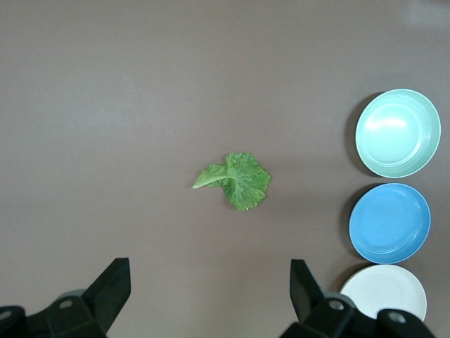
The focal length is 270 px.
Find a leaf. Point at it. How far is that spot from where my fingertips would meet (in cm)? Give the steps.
Where the fingertips would meet: at (210, 275), depth ≈ 16.4 cm
Leaf: at (235, 180), depth ≈ 60.8 cm
Forward = object depth - fingertip depth = 60.8 - 16.4 = 44.4 cm
Right of the fingertips ≈ 3.0 cm
Down from the fingertips ≈ -4.3 cm
Total distance = √(forward² + right² + down²) = √(44.4² + 3.0² + (-4.3)²) = 44.7 cm
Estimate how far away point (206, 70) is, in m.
0.59
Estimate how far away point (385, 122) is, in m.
0.62
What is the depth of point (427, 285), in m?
0.69
